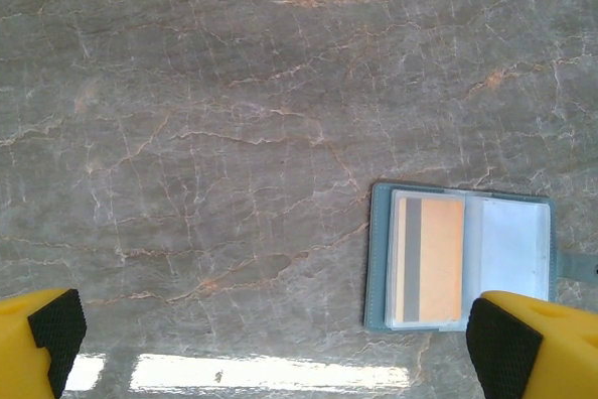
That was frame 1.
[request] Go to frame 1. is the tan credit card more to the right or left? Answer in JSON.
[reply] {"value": "right"}
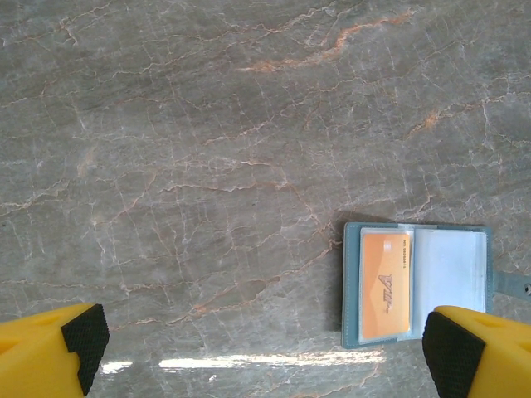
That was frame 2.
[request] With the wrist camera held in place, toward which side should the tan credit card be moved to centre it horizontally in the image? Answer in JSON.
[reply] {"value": "left"}
